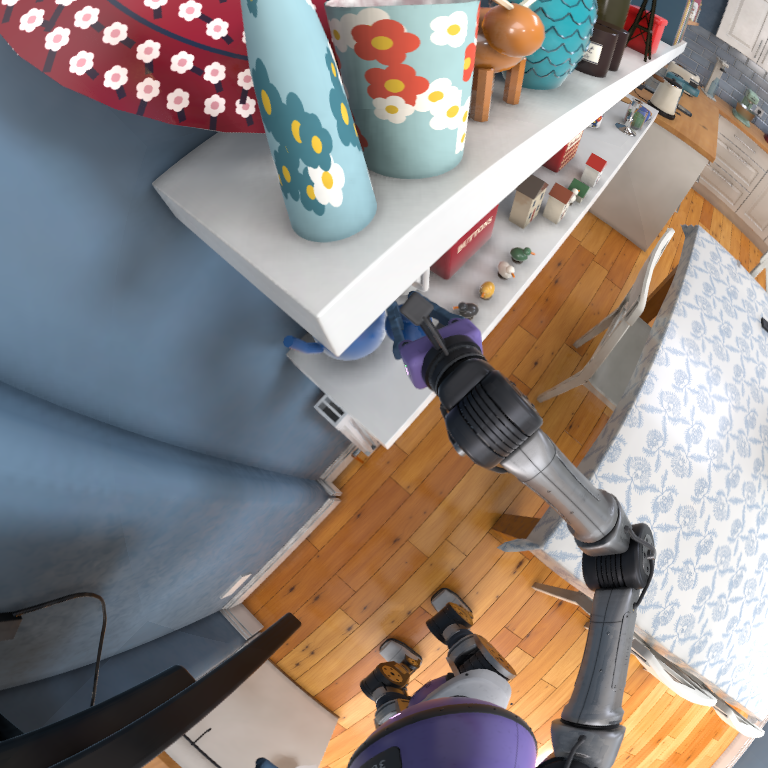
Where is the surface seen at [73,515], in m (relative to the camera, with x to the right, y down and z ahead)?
(-0.367, 0.155, 0.278)

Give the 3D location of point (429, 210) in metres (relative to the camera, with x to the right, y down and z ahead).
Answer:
(0.027, -0.101, 0.187)

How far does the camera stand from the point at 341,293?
6.80 inches

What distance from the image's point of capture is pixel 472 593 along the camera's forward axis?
132.1 centimetres

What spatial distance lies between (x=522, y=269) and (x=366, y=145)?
0.55m

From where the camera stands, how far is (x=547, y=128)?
0.711 feet

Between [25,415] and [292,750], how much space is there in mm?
1484

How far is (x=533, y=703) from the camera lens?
3.546 ft

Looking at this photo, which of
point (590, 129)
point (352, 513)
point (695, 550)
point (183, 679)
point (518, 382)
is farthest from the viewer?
point (518, 382)

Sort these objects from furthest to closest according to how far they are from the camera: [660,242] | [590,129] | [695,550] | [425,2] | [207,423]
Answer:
1. [590,129]
2. [660,242]
3. [695,550]
4. [207,423]
5. [425,2]

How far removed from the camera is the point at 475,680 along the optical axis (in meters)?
0.65

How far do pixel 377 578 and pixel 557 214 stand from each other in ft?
4.89

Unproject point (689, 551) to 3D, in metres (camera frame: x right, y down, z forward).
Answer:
(0.847, 0.464, 0.629)

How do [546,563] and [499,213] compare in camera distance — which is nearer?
[499,213]

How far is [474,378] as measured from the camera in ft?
1.04

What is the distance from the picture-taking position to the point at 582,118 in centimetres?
26.0

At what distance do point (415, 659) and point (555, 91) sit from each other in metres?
1.76

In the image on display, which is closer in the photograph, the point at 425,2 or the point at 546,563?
the point at 425,2

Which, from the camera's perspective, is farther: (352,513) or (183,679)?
(352,513)

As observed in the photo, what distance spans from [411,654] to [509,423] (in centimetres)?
147.5

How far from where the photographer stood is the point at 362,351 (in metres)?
0.55

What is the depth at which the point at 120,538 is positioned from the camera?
38.1cm

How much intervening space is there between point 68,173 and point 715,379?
1.47 metres
